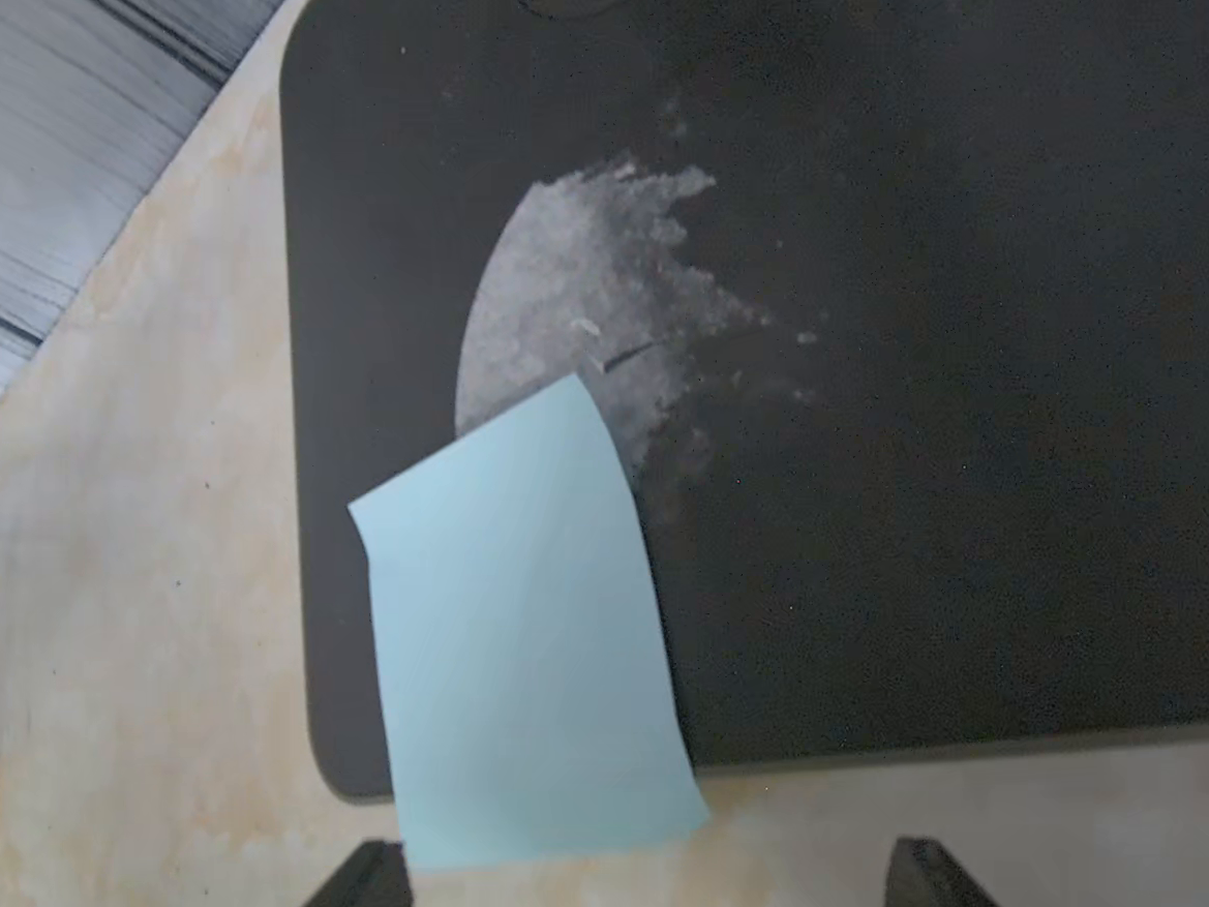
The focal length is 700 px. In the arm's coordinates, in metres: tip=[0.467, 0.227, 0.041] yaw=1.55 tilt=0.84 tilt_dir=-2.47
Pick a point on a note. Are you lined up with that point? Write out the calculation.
Note: at (536, 748)
Going straight down, the gripper lands at: (750, 810)
Offset right in the image: about -0.038 m
Offset up in the image: about 0.004 m
Image right, in the arm's axes = (cos(yaw), sin(yaw)) = (cos(1.55), sin(1.55)) = (0.021, 1.000)
Image up, in the arm's axes = (-sin(yaw), cos(yaw)) = (-1.000, 0.021)
Move = offset right * image right + offset up * image up = -0.038 * (0.021, 1.000) + 0.004 * (-1.000, 0.021) = (-0.005, -0.038) m
New position = tip + move = (0.467, 0.227) + (-0.005, -0.038) = (0.462, 0.189) m
Distance to move = sqrt((-0.005)^2 + (-0.038)^2) = 0.038 m
Lined up (within 0.02 m)? 0.038 >= 0.02, so no
